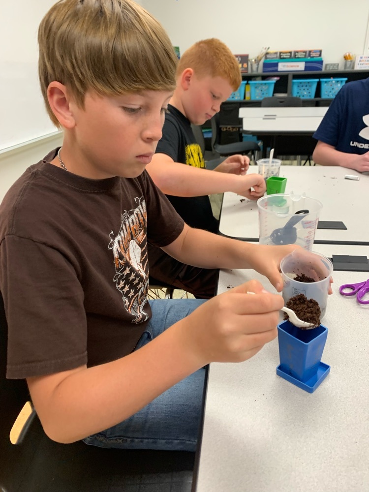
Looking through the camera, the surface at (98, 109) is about 466 mm away.
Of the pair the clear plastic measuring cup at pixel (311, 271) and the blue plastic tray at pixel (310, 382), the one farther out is the clear plastic measuring cup.
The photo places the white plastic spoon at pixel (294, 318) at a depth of 469 mm.
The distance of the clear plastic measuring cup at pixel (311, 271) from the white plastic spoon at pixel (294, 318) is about 130 mm.
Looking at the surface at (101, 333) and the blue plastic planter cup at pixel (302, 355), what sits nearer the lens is the blue plastic planter cup at pixel (302, 355).
